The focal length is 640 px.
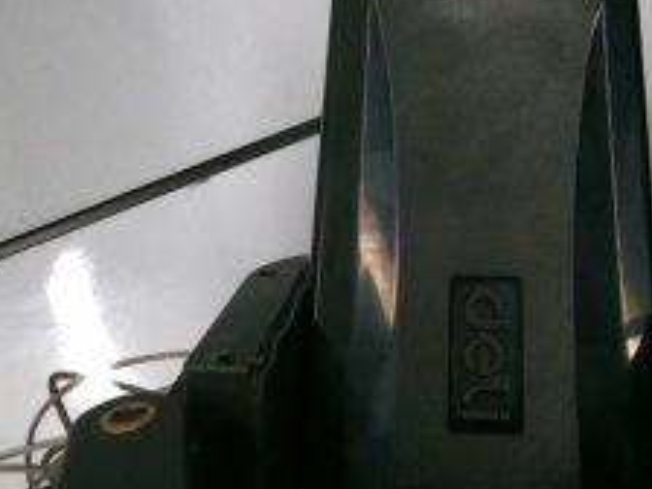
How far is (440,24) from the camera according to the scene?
0.086 m

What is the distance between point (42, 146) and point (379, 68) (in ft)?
0.275

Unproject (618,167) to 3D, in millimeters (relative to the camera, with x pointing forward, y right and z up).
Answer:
(78, 38, 10)

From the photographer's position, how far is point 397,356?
0.076 meters

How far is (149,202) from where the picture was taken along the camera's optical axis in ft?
0.426

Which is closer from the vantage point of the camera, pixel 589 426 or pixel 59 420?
pixel 589 426

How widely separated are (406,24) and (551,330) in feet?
0.150

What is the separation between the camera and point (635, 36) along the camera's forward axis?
0.083 m

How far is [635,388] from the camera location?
0.234ft

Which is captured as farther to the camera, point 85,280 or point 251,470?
point 85,280

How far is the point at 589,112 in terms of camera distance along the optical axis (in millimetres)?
80

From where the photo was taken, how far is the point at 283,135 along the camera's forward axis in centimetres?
13.3

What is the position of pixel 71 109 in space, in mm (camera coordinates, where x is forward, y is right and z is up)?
(140, -53, 28)

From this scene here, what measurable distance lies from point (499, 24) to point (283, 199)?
0.184 feet

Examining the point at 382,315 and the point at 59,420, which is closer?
the point at 382,315

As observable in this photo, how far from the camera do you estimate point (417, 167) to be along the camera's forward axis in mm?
81

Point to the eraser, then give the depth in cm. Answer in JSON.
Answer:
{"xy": [481, 170], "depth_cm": 8.0}

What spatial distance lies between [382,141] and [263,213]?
47 mm
